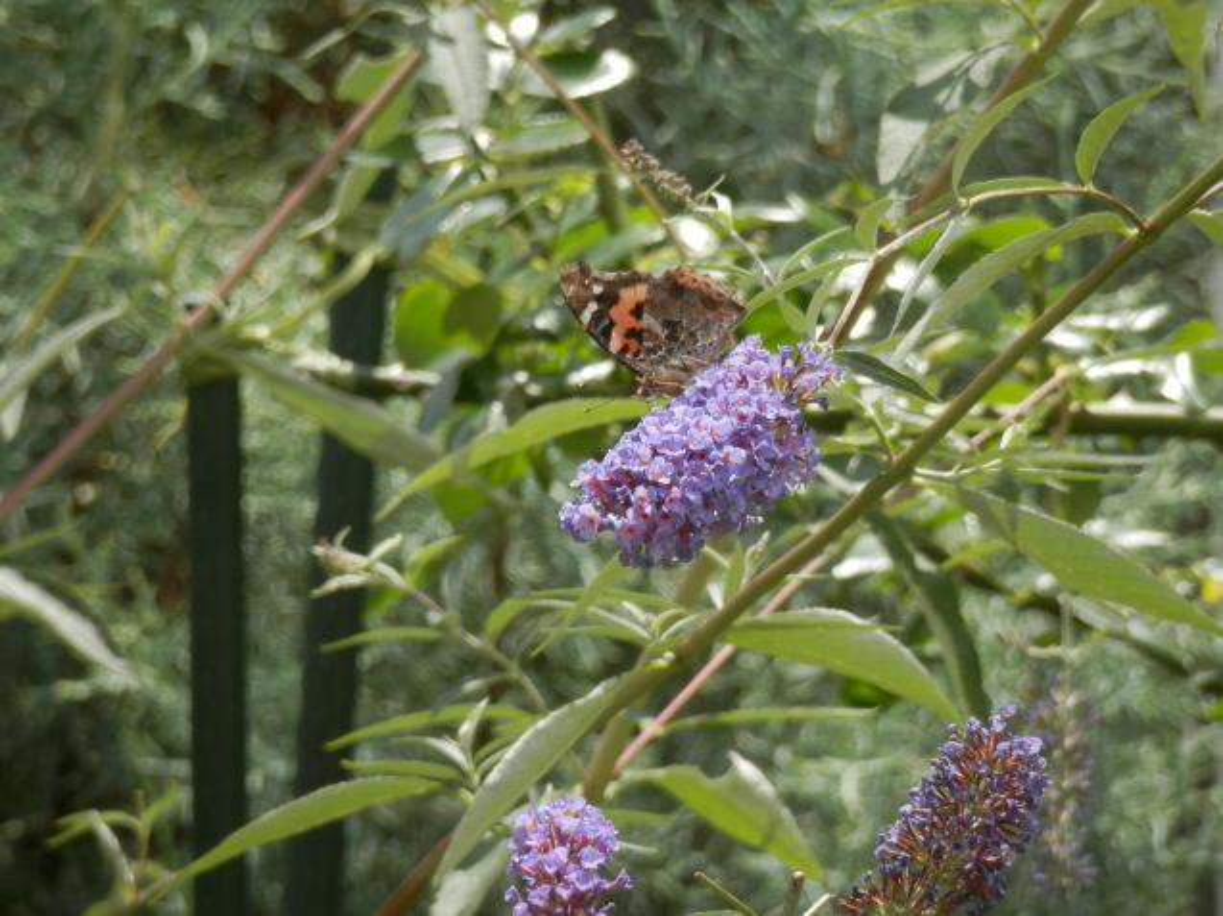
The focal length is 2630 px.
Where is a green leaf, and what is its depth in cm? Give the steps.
Position in the image: (304, 819)
Endpoints: (158, 888), (434, 782)
Apparent span = √((434 − 158)² + (888 − 782)²) = 296 px
True span ≈ 8.0 cm
Distance = focal length × true span ÷ apparent span = 2630 × 8.0 ÷ 296 = 71.1 cm
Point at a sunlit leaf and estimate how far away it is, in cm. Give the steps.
Position in the image: (1083, 561)
Endpoints: (957, 494), (1222, 634)
Apparent span = √((1222 − 957)² + (634 − 494)²) = 300 px
True span ≈ 7.6 cm
Distance = focal length × true span ÷ apparent span = 2630 × 7.6 ÷ 300 = 66.6 cm
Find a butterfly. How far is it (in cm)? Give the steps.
Position in the image: (655, 321)
Endpoints: (561, 292), (734, 344)
Apparent span = √((734 − 561)² + (344 − 292)²) = 181 px
True span ≈ 5.1 cm
Distance = focal length × true span ÷ apparent span = 2630 × 5.1 ÷ 181 = 74.1 cm
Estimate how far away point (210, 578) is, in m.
0.92
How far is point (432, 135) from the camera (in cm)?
96.8
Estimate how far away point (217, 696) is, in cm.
91.0
